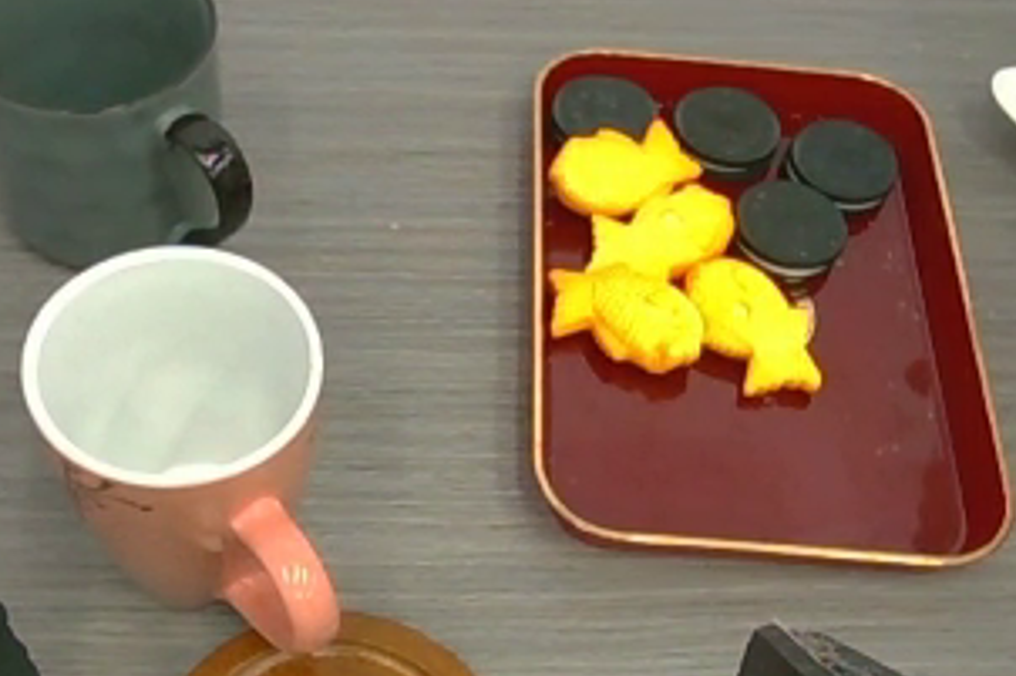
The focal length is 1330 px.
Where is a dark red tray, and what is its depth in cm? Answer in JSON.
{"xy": [862, 472], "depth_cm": 47.6}
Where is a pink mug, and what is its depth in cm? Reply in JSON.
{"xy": [176, 354], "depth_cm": 40.6}
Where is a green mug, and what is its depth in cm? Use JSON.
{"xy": [85, 38], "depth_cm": 49.1}
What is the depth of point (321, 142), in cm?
54.6
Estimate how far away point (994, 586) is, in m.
0.458
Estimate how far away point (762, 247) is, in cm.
51.1
